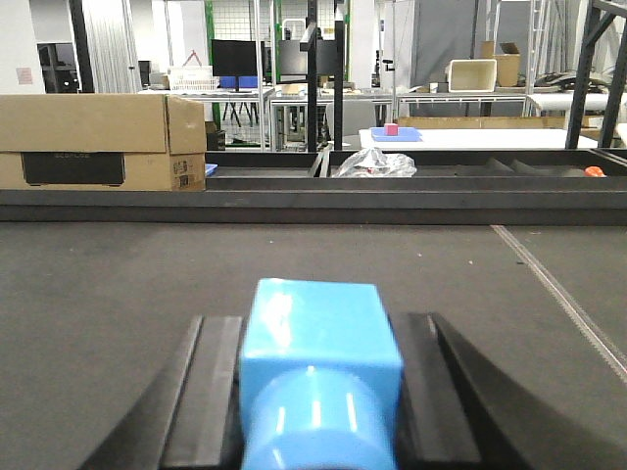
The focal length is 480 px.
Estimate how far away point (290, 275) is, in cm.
84.4
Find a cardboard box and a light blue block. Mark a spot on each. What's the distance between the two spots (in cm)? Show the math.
Cardboard box: at (94, 142), depth: about 108.0 cm
Light blue block: at (320, 362), depth: about 8.4 cm
Difference across the image: about 52.1 cm
Depth difference = 108.0 - 8.4 = 99.6 cm
Straight-line distance = sqrt(difference across the image^2 + depth difference^2) = sqrt(52.1^2 + 99.6^2) = 112.4 cm
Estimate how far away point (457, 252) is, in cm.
92.3
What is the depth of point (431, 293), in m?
0.774
